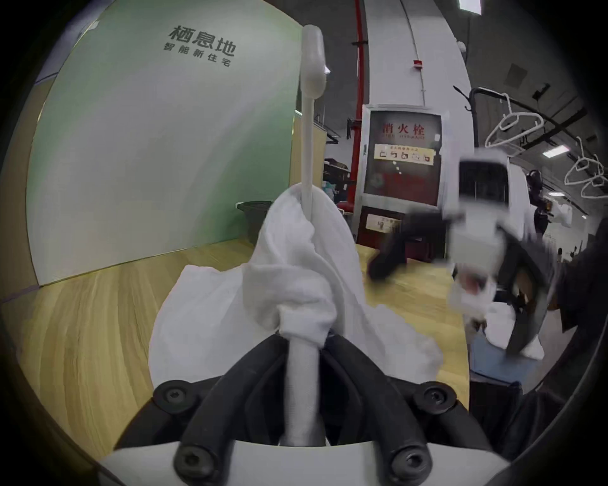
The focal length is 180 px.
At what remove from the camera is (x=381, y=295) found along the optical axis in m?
0.384

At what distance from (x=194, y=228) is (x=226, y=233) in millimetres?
138

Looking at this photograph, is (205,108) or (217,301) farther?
(205,108)

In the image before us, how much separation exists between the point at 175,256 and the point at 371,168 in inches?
51.89

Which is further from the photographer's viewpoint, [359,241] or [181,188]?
[359,241]

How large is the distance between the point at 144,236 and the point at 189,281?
26.8 cm

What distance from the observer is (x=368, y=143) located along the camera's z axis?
46.30 inches

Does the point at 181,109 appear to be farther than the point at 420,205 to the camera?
No

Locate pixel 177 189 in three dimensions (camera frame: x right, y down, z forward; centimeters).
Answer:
(-41.0, -17.6, 47.6)

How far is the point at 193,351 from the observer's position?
0.586 feet

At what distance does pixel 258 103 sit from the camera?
2.013 ft

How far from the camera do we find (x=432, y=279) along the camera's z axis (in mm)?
459

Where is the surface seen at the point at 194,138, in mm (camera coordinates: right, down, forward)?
(-369, -357, 468)

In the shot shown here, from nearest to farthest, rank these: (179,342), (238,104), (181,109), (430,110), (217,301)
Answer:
1. (179,342)
2. (217,301)
3. (181,109)
4. (238,104)
5. (430,110)

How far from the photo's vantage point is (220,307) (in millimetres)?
274

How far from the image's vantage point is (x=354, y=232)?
1404 mm

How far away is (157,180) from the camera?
1.350 feet

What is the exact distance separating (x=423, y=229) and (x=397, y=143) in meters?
1.310

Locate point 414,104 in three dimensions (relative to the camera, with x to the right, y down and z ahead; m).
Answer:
(0.942, -1.183, 1.032)

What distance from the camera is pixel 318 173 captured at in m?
1.135

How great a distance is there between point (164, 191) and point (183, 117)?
25.8cm

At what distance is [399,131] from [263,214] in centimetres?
121.2

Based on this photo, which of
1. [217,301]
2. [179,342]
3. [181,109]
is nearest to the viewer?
[179,342]
